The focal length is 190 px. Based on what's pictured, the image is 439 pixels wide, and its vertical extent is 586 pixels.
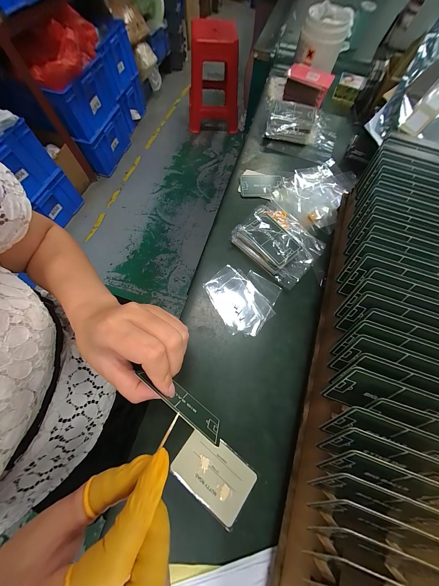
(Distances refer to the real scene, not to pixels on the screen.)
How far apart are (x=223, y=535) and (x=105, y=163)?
171.7 cm

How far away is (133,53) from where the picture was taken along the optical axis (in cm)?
134.8

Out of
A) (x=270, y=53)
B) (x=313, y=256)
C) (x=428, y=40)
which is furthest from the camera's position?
(x=270, y=53)

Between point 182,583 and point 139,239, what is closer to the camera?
point 182,583

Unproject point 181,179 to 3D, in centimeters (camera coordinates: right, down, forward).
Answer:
(-27.8, -82.2, 138.0)

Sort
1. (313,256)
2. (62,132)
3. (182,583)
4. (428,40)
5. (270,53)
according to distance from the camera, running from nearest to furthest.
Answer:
(182,583)
(313,256)
(428,40)
(270,53)
(62,132)

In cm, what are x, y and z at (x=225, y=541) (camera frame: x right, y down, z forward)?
(0.6, 25.4, 19.5)

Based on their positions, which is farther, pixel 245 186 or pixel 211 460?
pixel 245 186

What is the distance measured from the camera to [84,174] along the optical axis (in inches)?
50.30

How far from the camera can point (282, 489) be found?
0.21 meters

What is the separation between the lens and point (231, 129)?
1.58m

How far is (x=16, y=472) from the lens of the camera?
24.0 cm

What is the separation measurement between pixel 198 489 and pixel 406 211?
0.38 m

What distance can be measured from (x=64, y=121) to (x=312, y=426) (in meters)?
1.67

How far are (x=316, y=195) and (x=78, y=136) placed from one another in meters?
1.46

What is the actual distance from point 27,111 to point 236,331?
1793 millimetres

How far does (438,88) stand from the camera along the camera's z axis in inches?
12.83

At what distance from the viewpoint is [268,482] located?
211mm

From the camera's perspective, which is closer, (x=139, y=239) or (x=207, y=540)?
(x=207, y=540)

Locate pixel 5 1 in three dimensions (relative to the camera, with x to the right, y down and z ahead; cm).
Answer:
(-77.9, -106.2, 69.4)

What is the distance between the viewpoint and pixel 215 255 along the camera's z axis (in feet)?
1.02

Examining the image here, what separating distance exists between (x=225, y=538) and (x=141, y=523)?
0.17 metres

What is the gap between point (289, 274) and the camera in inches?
11.39
